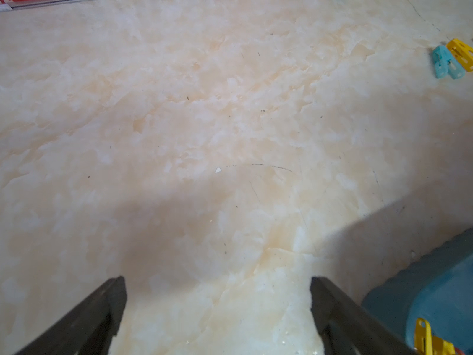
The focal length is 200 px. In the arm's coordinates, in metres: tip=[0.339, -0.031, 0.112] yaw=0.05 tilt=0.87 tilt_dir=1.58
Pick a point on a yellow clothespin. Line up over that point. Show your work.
Yellow clothespin: pixel (422, 329)
Going straight down, the gripper lands at: (210, 276)
Offset right in the image ≈ 0.176 m
Offset up in the image ≈ -0.039 m
Image right, in the arm's axes = (cos(yaw), sin(yaw)) = (cos(0.05), sin(0.05)) = (0.999, 0.050)
Image up, in the arm's axes = (-sin(yaw), cos(yaw)) = (-0.050, 0.999)
Move = offset right × image right + offset up × image up = 0.176 × (0.999, 0.050) + (-0.039) × (-0.050, 0.999) = (0.178, -0.030) m
Target = tip + move = (0.339, -0.031) + (0.178, -0.030) = (0.517, -0.061) m
Length of the move = √(0.178² + (-0.030)²) = 0.181 m
Lined up before moving (within 0.02 m)? 0.181 ≥ 0.02, so no
